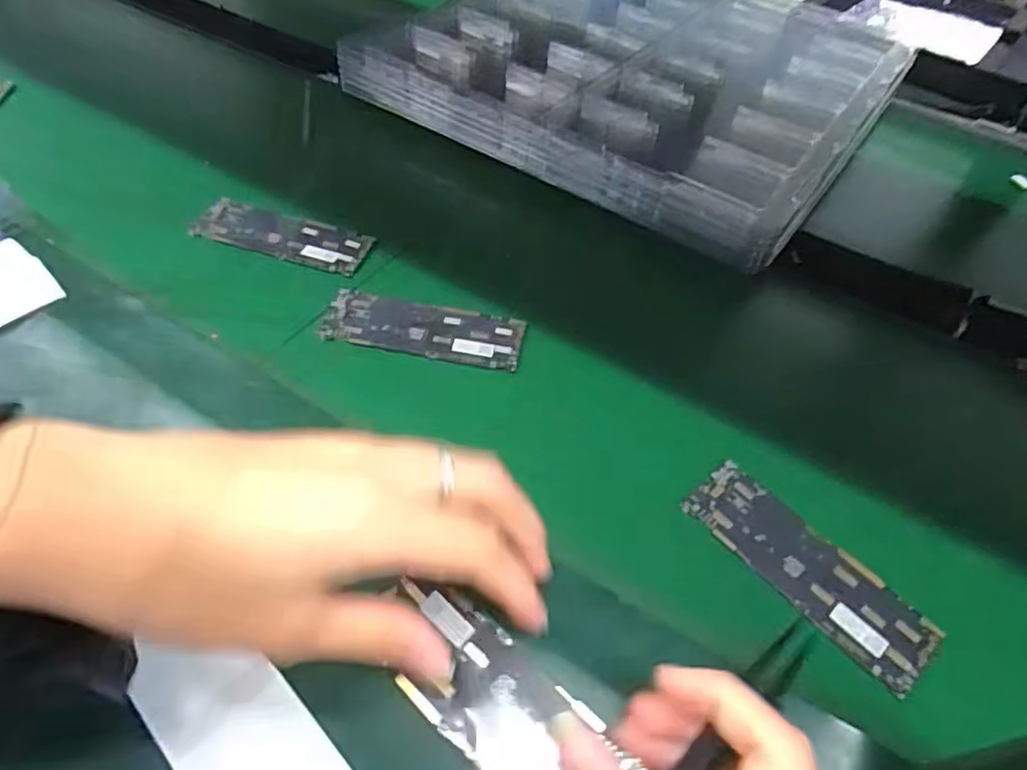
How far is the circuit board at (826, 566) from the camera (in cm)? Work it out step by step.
Edges: (703, 482), (925, 668)
Actual size ~ 14.3 cm
Apparent size = sqrt((925 - 703)**2 + (668 - 482)**2) = 290 px
Focal length ~ 620 px
Depth = focal length * actual size / apparent size = 620 * 14.3 / 290 = 30.6 cm
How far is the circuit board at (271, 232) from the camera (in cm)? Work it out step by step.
Edges: (201, 213), (366, 258)
Actual size ~ 12.4 cm
Apparent size = sqrt((366 - 201)**2 + (258 - 213)**2) = 171 px
Depth = focal length * actual size / apparent size = 620 * 12.4 / 171 = 45.0 cm
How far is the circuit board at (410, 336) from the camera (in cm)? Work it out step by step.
Edges: (324, 311), (522, 346)
Actual size ~ 12.9 cm
Apparent size = sqrt((522 - 324)**2 + (346 - 311)**2) = 201 px
Depth = focal length * actual size / apparent size = 620 * 12.9 / 201 = 39.8 cm
